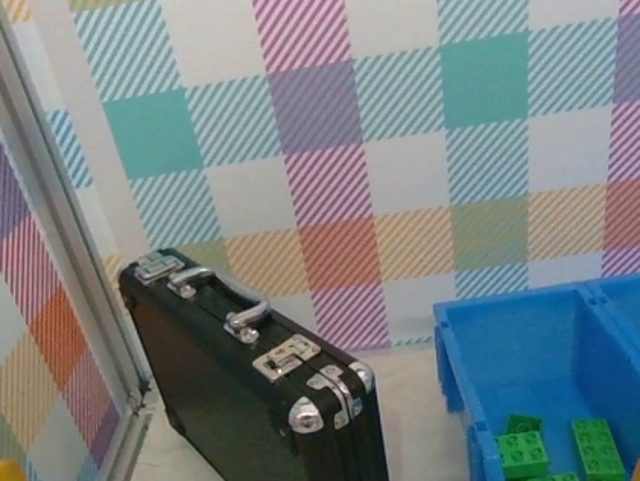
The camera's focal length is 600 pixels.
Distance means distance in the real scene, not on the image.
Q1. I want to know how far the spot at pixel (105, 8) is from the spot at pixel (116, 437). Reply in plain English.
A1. Somewhere around 481mm.

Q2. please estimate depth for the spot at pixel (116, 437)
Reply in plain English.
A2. Depth: 711mm.

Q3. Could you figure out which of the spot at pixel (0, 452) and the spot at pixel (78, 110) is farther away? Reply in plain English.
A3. The spot at pixel (78, 110) is the more distant one.

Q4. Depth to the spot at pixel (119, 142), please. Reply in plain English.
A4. 644mm from the camera.

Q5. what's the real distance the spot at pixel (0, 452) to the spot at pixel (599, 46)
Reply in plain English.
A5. Estimated: 683mm.

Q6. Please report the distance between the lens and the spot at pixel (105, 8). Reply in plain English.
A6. 585mm from the camera.

